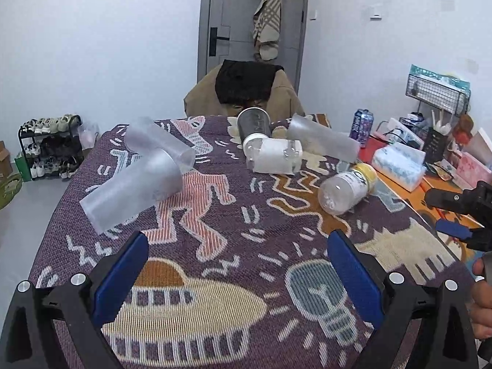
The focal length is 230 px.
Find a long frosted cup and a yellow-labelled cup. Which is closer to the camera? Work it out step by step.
Long frosted cup: at (325, 142), depth ~ 53.4 cm
Yellow-labelled cup: at (346, 187), depth ~ 33.2 cm
Depths: 33.2 < 53.4
Closer to the camera: yellow-labelled cup
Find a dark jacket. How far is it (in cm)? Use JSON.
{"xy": [244, 85], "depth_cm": 105.2}
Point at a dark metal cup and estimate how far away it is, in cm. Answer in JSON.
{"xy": [254, 123], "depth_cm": 51.9}
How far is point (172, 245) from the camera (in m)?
0.28
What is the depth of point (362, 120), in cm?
59.3
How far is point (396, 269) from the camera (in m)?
0.24
